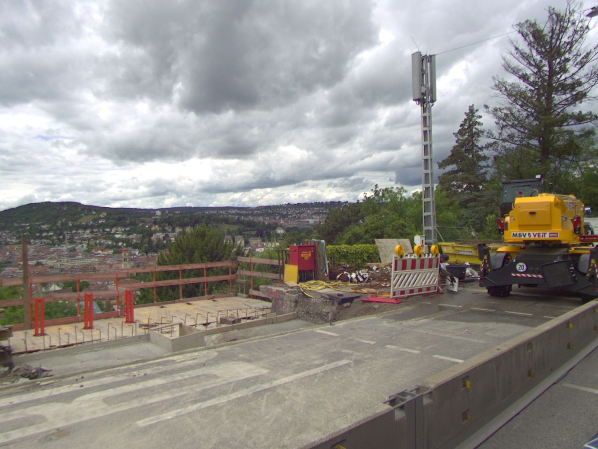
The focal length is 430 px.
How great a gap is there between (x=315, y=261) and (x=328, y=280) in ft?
2.22

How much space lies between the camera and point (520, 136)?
32254 mm

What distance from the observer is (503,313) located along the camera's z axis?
8.70 metres

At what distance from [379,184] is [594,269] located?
46357 millimetres

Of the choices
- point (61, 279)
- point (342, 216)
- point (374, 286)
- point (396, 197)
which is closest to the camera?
point (61, 279)

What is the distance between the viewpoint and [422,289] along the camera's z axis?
11121 mm

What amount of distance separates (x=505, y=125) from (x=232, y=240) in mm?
23689

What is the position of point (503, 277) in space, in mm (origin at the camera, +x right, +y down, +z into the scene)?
(4809, 1228, 10720)

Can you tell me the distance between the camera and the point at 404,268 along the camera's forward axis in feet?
34.4

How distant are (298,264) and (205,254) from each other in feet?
27.8

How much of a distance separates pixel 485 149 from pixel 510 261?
29981 mm

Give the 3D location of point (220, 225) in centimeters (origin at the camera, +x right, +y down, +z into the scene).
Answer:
(-387, 3, 2078)

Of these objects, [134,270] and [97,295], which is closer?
[97,295]

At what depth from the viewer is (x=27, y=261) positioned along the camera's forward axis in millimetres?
9171

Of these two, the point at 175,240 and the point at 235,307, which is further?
the point at 175,240

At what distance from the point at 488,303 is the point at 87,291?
948 cm

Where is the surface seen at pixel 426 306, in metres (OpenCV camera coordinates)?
(2.72, 1.70, 9.61)

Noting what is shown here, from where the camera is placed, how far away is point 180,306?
12.2 meters

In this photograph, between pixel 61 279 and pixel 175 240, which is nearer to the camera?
pixel 61 279

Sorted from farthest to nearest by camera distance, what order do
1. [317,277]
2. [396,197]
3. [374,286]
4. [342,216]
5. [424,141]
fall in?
[342,216], [396,197], [424,141], [317,277], [374,286]

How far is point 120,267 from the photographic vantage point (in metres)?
12.0

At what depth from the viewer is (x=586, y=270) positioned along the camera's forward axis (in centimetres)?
1003

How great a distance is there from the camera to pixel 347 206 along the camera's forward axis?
73.2 m
